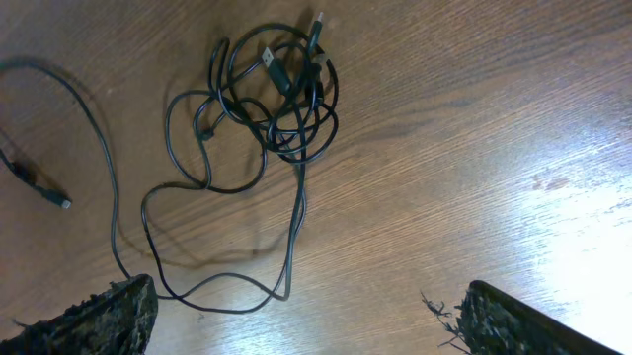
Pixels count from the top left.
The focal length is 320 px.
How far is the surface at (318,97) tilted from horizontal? 25°
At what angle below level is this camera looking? 68°
